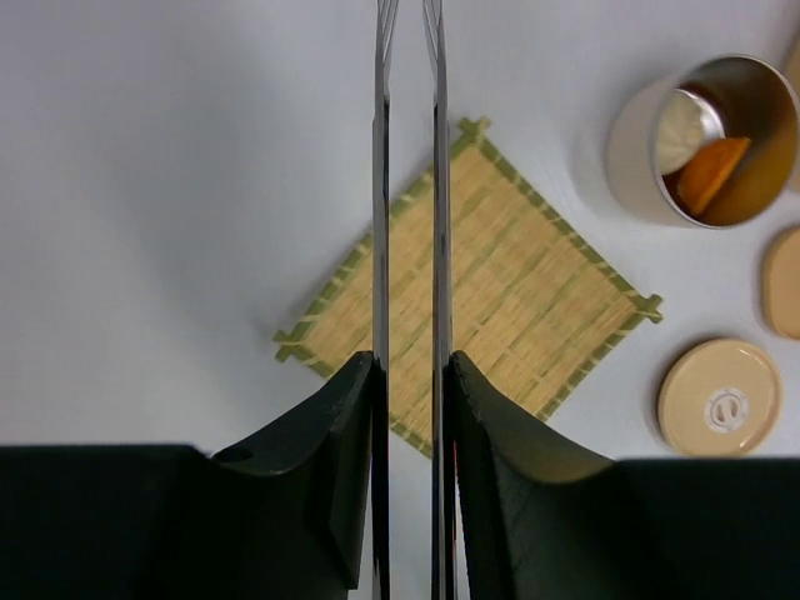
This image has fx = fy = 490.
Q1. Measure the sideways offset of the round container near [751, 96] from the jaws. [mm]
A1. Right 244 mm

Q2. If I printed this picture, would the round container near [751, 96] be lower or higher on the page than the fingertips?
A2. Higher

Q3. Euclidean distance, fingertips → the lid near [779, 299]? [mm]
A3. 431 mm

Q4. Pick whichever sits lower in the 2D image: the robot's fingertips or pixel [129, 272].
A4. The robot's fingertips

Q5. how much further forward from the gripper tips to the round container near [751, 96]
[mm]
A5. 255 mm

